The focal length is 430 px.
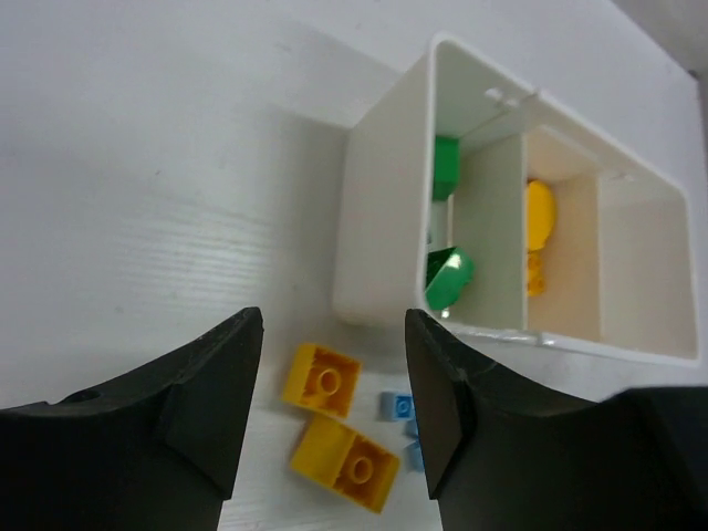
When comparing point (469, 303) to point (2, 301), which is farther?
point (469, 303)

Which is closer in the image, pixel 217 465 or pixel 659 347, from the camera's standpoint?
pixel 217 465

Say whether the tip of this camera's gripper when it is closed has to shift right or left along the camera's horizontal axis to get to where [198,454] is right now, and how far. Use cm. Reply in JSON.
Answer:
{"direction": "left", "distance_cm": 2.6}

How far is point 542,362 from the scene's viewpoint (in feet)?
1.18

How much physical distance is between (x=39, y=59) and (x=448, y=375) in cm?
22.1

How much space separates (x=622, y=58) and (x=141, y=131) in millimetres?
575

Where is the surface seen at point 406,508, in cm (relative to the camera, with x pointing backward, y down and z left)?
(-26.6, 14.7, -3.1)

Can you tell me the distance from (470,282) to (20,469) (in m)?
0.26

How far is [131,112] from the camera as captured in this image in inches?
8.17

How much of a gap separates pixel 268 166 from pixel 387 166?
72mm

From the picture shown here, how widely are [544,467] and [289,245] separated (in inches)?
8.14

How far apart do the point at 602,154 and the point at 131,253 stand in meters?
0.29

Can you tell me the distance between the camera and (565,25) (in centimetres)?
45.9

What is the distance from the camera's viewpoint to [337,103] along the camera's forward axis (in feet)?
0.91

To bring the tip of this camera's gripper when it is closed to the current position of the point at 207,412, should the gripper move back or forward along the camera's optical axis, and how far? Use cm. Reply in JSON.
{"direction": "back", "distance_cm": 5.8}

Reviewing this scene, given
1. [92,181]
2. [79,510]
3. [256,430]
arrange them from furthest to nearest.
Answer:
1. [256,430]
2. [92,181]
3. [79,510]

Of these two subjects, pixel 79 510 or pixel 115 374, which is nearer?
pixel 79 510

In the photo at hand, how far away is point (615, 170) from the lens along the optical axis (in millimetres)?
310

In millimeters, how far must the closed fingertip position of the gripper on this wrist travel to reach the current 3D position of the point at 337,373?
86

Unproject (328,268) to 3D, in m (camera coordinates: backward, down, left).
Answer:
(-0.258, -0.002, 0.017)

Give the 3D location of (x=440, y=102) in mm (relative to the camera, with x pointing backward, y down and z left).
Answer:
(-246, -97, -48)

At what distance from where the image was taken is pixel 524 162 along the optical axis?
26.5cm

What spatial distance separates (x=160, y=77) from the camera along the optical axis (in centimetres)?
21.7

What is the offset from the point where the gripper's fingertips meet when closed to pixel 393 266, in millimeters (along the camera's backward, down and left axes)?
(-44, -19, -22)

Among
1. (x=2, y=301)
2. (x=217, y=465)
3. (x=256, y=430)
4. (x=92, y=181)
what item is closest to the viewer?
(x=217, y=465)

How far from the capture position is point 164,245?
20.9 cm

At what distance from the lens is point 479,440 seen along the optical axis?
6.7cm
